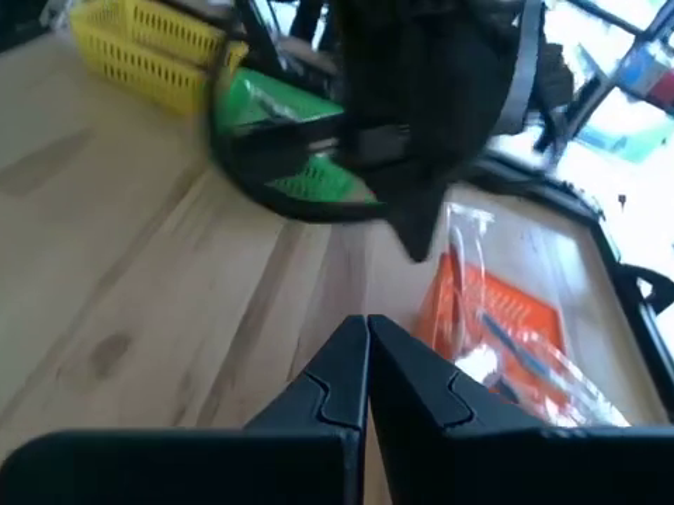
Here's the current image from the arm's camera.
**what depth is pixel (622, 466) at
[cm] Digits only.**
3.5

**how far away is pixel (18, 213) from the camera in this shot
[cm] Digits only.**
31.7

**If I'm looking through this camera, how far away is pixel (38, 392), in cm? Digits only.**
24.4

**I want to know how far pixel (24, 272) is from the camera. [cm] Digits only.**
28.9

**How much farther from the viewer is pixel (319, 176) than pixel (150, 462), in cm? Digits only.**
39.9

